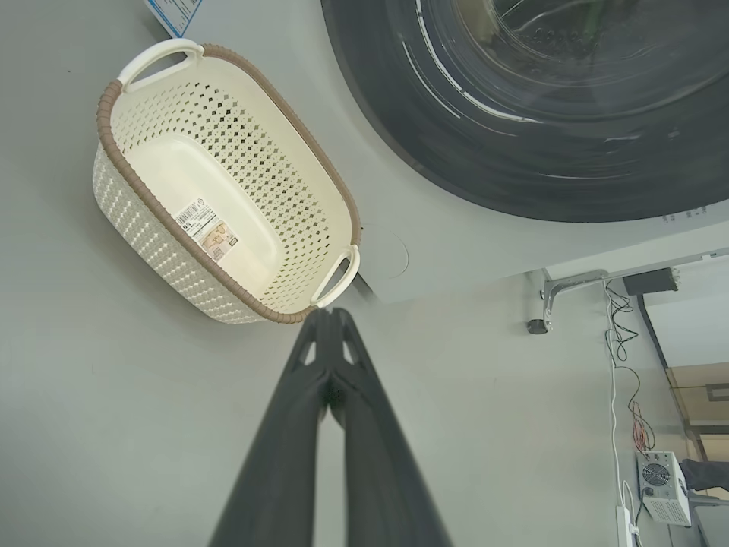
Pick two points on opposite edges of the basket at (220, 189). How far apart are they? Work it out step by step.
Actual size ≈ 24.3 cm
Edge pixels: (141, 256), (301, 123)
Apparent size = √((301 - 141)² + (256 - 123)²) = 208 px
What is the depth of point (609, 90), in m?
0.347
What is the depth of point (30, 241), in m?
0.365
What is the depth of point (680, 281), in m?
2.539
